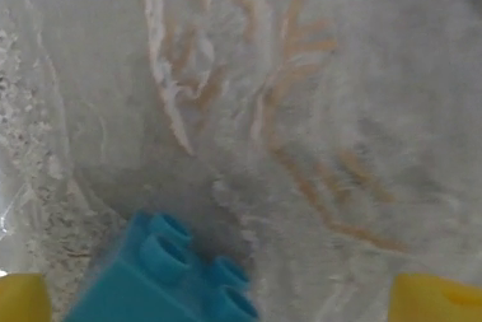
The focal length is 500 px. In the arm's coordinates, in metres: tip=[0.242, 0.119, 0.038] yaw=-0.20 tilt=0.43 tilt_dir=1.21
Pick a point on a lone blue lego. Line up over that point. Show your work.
Lone blue lego: pixel (160, 317)
Spot straight below the gripper: (218, 302)
Gap right in the image ≈ -0.011 m
Gap up in the image ≈ 0.002 m
Image right, in the arm's axes = (cos(yaw), sin(yaw)) = (cos(-0.20), sin(-0.20)) = (0.980, -0.199)
Image up, in the arm's axes = (-sin(yaw), cos(yaw)) = (0.199, 0.980)
Move = gap right · image right + gap up · image up = -0.011 · (0.980, -0.199) + 0.002 · (0.199, 0.980) = (-0.010, 0.004) m
Target = tip + move = (0.242, 0.119) + (-0.010, 0.004) = (0.232, 0.123) m
Distance to move = √((-0.010)² + 0.004²) = 0.011 m
Lined up before the move (within 0.02 m)? 0.011 < 0.02, so yes
